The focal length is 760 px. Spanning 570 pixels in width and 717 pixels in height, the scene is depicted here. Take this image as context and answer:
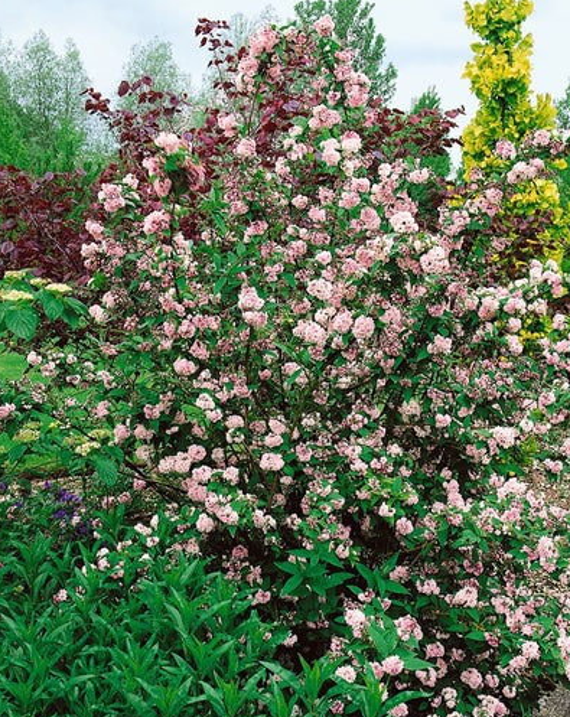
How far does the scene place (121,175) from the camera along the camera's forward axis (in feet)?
15.9

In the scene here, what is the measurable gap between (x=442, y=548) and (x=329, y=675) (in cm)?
92

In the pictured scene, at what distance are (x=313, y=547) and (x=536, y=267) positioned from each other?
1.22m

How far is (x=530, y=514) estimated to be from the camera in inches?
103

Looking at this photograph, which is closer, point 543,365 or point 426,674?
point 426,674

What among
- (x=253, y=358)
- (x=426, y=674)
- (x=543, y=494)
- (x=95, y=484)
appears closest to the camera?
(x=426, y=674)

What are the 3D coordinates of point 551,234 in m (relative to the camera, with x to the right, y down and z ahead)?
(2.05, -0.95, 5.85)

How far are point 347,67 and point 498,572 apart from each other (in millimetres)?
2132

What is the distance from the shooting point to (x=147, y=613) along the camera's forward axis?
2.26 metres

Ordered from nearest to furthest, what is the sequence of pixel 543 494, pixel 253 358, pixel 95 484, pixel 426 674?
pixel 426 674, pixel 253 358, pixel 95 484, pixel 543 494

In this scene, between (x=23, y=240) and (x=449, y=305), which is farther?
(x=23, y=240)

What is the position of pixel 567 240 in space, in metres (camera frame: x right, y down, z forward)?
(2.32, -0.97, 6.26)

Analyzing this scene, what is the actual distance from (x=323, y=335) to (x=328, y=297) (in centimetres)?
16

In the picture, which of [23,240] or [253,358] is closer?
[253,358]

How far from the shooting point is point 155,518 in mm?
2738

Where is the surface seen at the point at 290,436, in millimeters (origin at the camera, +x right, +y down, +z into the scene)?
(22, 290, 2831)

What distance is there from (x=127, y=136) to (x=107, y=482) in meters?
2.51

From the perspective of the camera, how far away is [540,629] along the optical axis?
2.61 metres

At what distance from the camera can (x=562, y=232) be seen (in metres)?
6.03

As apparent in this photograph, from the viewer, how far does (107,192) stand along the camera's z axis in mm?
2800

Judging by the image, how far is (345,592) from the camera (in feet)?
9.76

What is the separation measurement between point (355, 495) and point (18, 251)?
2839 mm

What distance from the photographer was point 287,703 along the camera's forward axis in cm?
210
